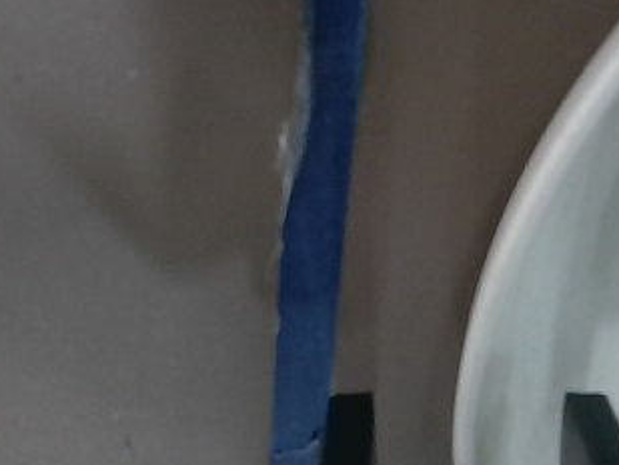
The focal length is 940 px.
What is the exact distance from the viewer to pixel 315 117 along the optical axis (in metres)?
0.137

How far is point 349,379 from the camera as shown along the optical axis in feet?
0.543

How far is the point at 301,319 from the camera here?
0.157 metres

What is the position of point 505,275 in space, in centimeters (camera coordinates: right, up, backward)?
(3.0, -0.7, -14.0)

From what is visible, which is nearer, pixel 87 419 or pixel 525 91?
pixel 525 91

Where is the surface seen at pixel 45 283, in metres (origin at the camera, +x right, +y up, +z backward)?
(-0.040, -0.008, -0.148)

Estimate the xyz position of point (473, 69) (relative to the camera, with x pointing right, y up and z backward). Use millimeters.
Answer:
(24, 24, -136)

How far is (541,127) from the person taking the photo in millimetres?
142

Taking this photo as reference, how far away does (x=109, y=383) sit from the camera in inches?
6.29

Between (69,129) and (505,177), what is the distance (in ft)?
0.216

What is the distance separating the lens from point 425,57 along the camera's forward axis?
13.4 centimetres

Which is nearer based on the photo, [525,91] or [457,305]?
[525,91]

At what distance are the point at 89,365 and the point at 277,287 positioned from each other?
0.033 meters

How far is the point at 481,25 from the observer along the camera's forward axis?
132mm

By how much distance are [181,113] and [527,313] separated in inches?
2.48

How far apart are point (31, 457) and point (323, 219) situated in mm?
67

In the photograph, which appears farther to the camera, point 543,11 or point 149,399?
point 149,399

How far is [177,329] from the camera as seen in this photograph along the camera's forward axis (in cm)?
15.5

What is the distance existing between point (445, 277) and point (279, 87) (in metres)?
0.045

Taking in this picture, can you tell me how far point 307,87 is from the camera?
0.442 ft

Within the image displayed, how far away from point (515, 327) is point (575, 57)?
44 millimetres
